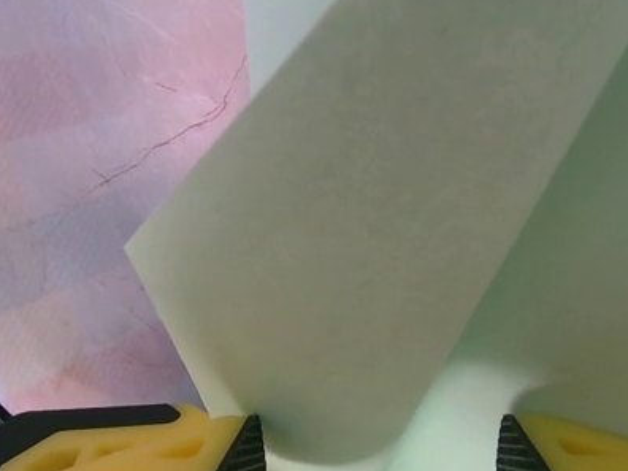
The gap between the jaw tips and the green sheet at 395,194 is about 40 millimeters.
